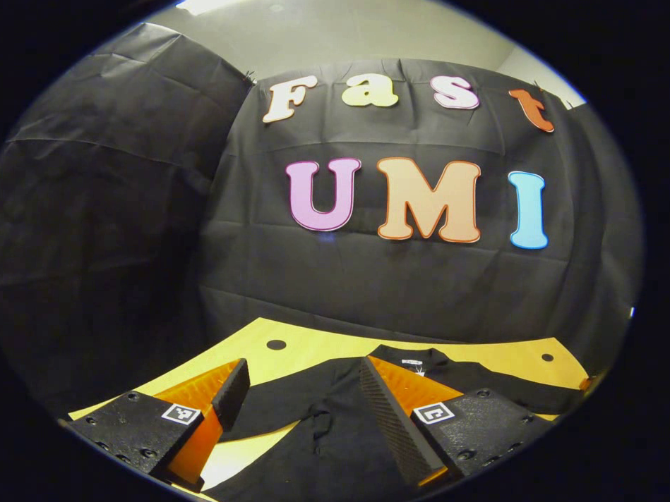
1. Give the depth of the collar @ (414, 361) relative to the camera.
18.3 inches
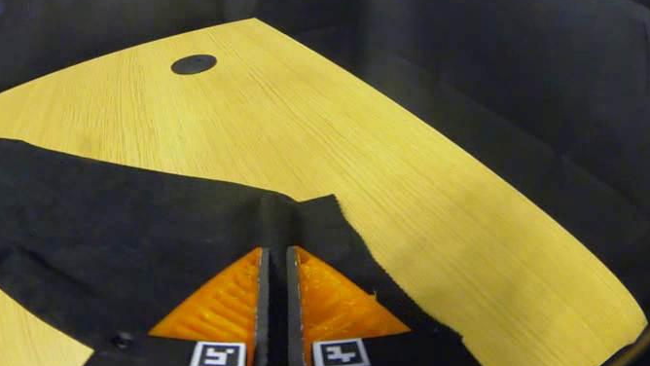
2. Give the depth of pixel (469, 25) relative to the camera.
20.0 inches
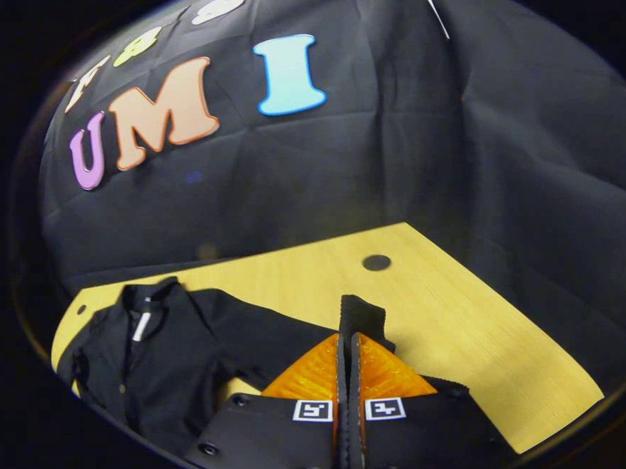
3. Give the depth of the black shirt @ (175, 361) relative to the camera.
8.7 inches
